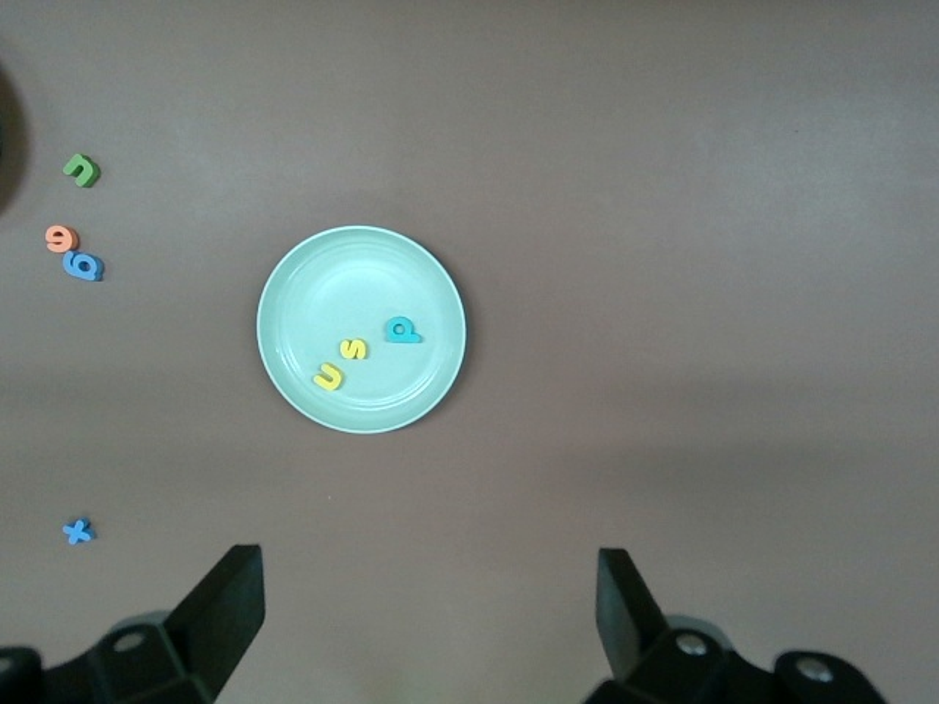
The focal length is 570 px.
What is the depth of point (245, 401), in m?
0.578
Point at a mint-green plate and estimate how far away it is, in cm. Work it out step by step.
Pixel: (354, 277)
Opposite edges: (267, 282), (455, 376)
Apparent span = sqrt((455 - 267)**2 + (376 - 282)**2) = 210 px
Real span ~ 19.8 cm
Depth = focal length * real span / apparent span = 570 * 19.8 / 210 = 53.7 cm
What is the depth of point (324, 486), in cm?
59.3
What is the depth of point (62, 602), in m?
0.621
